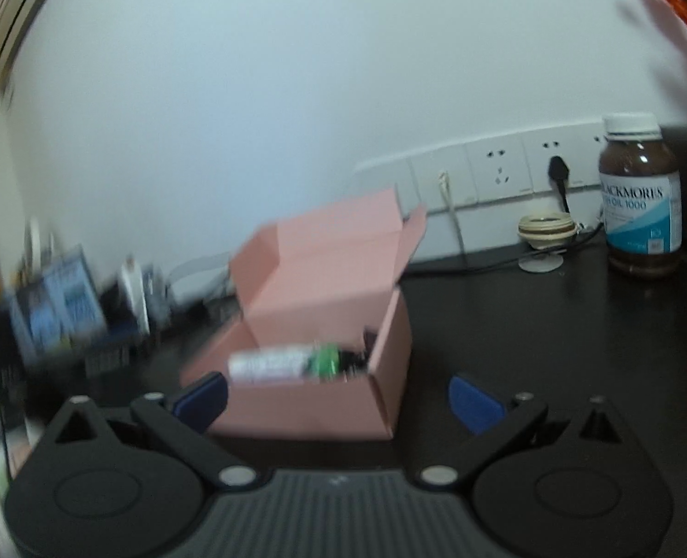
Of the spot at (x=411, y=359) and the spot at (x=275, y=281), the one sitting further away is the spot at (x=275, y=281).
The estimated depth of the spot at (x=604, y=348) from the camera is 0.203m.
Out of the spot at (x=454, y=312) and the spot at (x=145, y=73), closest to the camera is the spot at (x=454, y=312).
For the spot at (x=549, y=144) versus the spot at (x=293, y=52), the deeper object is the spot at (x=293, y=52).
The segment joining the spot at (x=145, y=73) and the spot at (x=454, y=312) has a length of 0.785m.
